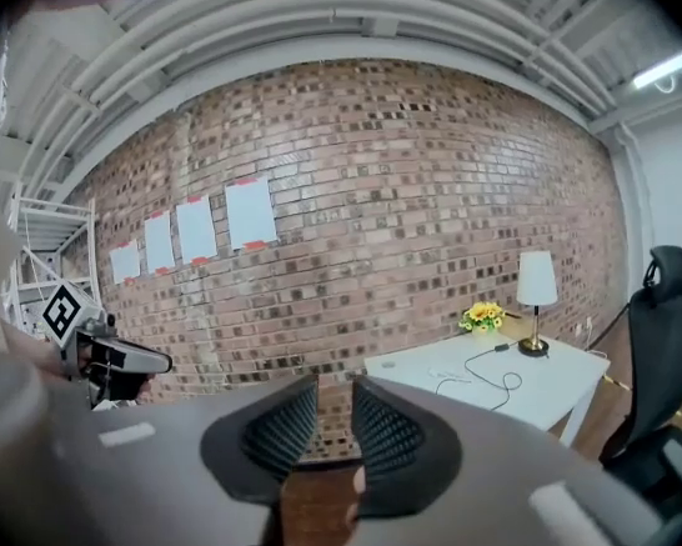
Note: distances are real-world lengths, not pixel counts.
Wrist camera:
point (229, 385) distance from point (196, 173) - 42.8 inches
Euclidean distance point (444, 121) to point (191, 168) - 52.0 inches
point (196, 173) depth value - 29.0 inches
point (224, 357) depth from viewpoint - 30.6 inches
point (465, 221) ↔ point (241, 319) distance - 45.1 inches
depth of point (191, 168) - 28.9 inches
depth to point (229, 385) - 30.7 inches
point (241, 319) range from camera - 30.5 inches
